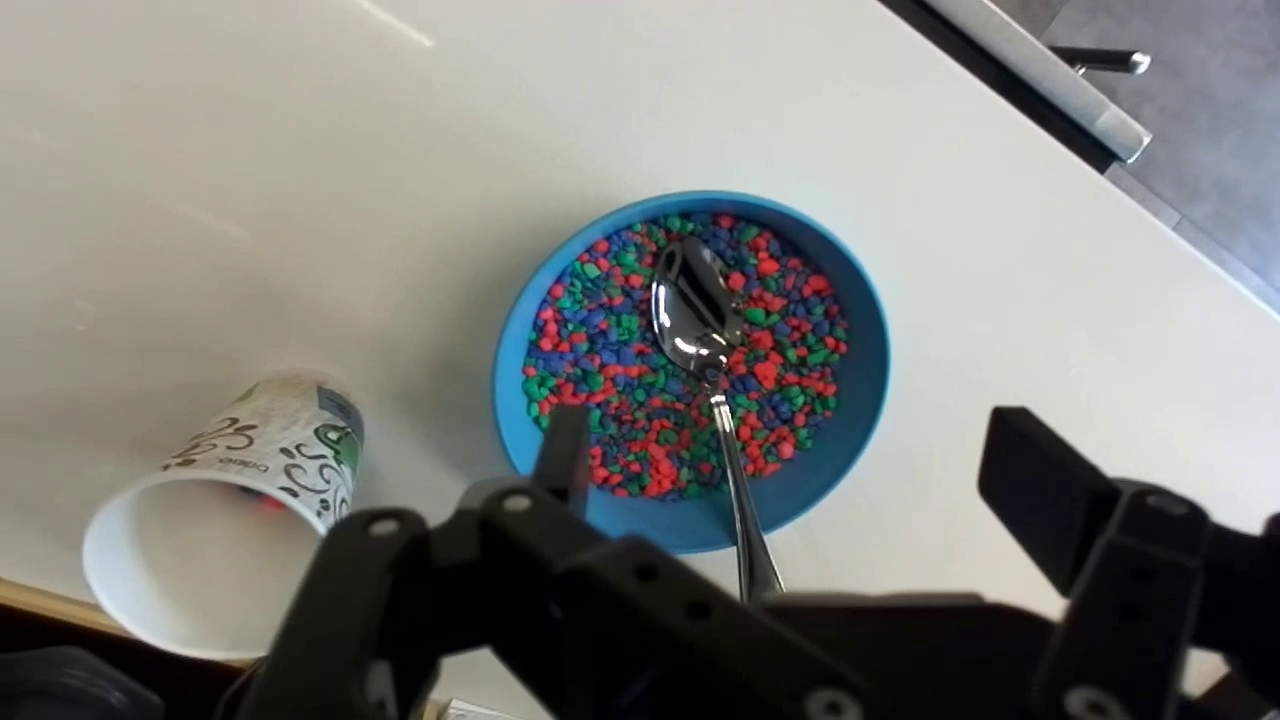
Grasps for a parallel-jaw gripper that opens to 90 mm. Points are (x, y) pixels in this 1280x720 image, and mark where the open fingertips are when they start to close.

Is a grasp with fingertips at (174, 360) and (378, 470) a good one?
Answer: No

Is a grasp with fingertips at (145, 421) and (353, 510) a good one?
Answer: Yes

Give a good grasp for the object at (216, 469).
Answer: [[120, 446], [315, 602]]

